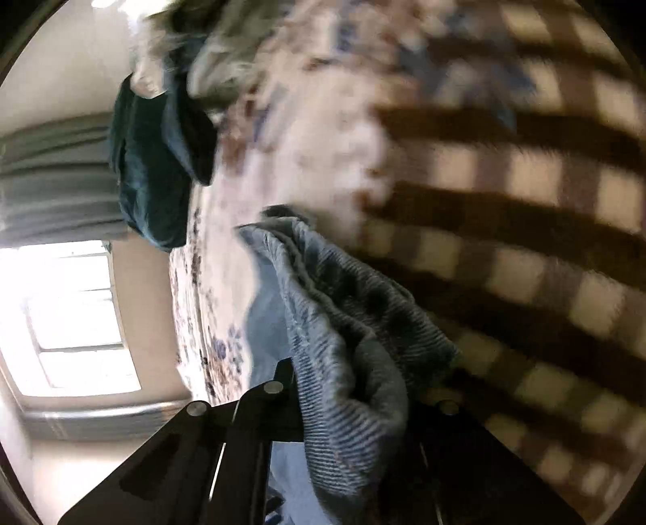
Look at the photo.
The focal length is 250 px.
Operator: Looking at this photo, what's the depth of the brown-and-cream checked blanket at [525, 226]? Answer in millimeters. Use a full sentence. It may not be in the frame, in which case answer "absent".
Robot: The estimated depth of the brown-and-cream checked blanket at [525, 226] from the camera is 64 mm.
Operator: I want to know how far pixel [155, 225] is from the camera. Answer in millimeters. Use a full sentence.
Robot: The distance from the camera to pixel [155, 225] comes out to 623 mm.
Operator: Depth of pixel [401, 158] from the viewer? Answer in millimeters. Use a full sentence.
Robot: The distance from the camera to pixel [401, 158] comes out to 102 mm.
